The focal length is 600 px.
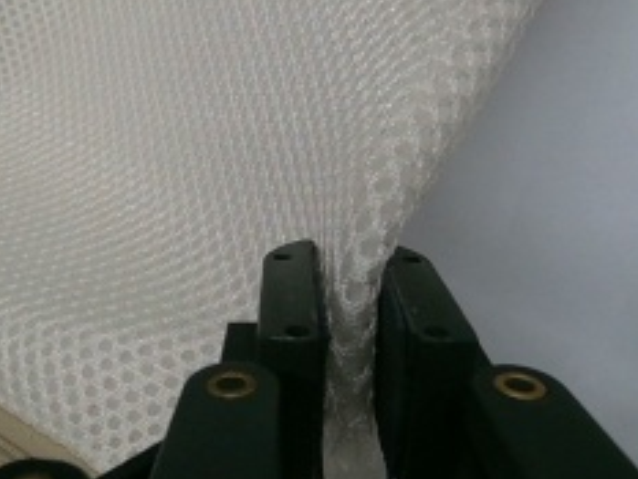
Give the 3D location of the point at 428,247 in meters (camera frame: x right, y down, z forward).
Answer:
(0.026, 0.002, 0.143)

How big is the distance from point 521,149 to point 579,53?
36 mm

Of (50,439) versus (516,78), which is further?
(516,78)

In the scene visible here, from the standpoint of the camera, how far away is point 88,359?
0.119 m

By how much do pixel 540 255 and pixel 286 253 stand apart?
6.4 cm

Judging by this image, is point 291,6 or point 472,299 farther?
point 291,6

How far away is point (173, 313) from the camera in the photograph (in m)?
0.128

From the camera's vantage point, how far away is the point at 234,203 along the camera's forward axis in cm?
14.8

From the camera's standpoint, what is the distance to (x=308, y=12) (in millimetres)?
161

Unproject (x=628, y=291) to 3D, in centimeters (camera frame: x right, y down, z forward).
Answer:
(6.6, 1.1, 13.1)

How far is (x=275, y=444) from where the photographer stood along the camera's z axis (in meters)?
0.060

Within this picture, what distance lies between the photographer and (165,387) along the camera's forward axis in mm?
111

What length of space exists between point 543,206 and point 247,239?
70mm

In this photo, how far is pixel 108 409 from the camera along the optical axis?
11.2 cm

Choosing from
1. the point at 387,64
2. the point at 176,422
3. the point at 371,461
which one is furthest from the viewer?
the point at 387,64

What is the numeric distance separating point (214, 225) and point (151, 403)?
5.1cm

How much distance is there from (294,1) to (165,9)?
47 mm

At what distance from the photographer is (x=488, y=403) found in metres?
0.066

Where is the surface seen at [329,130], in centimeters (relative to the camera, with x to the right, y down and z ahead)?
(0.2, -2.5, 13.8)

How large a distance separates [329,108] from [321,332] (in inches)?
2.98

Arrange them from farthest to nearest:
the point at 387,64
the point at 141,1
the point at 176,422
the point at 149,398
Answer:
the point at 141,1 > the point at 387,64 > the point at 149,398 > the point at 176,422

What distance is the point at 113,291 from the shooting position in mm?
138

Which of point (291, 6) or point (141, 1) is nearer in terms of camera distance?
point (291, 6)
